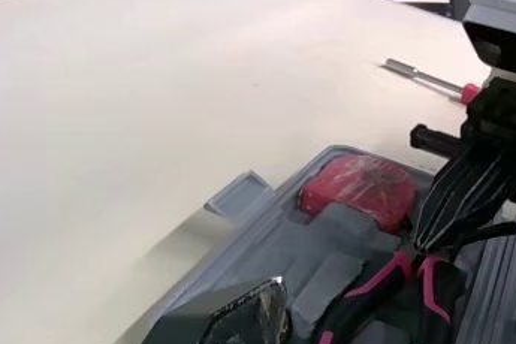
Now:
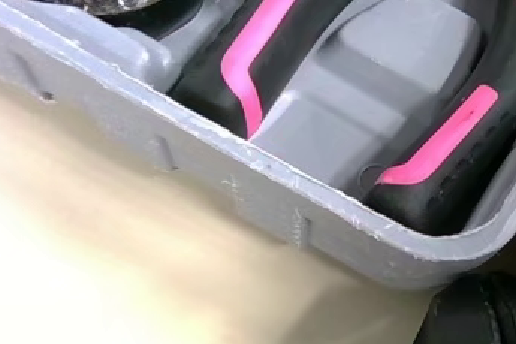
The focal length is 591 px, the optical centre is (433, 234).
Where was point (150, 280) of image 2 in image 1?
out of view
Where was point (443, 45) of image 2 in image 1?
out of view
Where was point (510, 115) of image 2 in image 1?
out of view
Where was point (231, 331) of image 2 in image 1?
out of view
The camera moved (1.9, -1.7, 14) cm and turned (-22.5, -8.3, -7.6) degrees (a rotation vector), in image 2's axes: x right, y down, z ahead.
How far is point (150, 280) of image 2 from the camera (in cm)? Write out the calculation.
Same point in image 1: out of view, so can't triangulate
Estimated depth: about 9.0 cm
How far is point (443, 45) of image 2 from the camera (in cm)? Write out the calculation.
Same point in image 1: out of view, so can't triangulate
Estimated depth: about 11.4 cm
